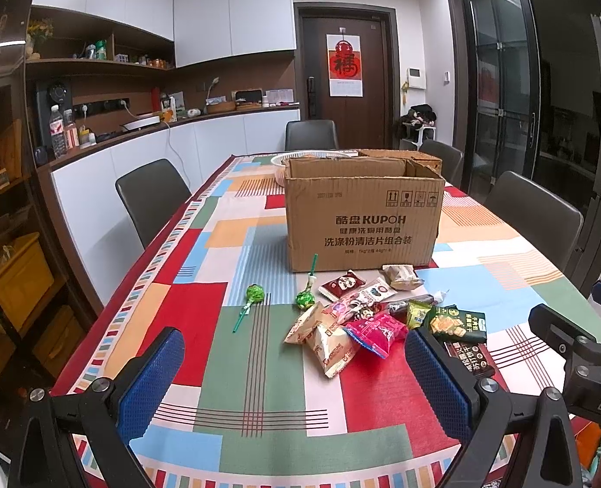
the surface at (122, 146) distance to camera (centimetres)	103.7
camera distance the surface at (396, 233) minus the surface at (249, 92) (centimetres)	-170.8
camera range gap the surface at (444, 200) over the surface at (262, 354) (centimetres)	38.8
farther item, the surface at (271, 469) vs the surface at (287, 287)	surface at (287, 287)
